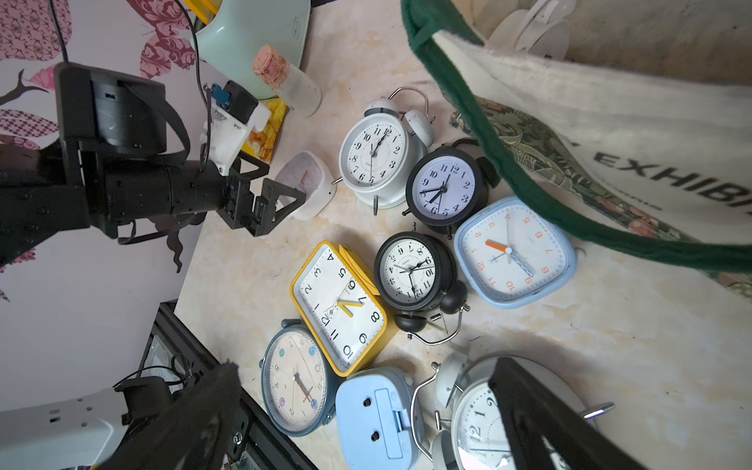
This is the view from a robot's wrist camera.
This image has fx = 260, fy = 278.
Query: In the wrist-mounted camera's frame, is an up or a down shift needed to point at the bag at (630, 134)?
Result: Up.
Query: How far in the gripper's pointing direction does the bag lie beyond the fingertips?
Result: 1.8 inches.
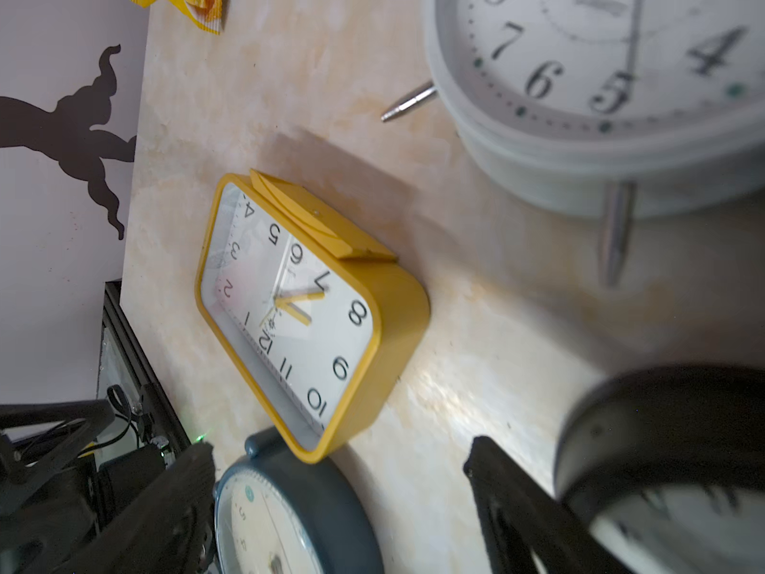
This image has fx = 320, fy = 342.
Query: In the wrist-mounted camera's frame, is an up or a down shift needed to point at the white round clock at (657, 94)?
Result: Up.
Query: How far in the gripper's pointing direction does the white round clock at (657, 94) lie beyond the fingertips?
Result: 0.6 inches.
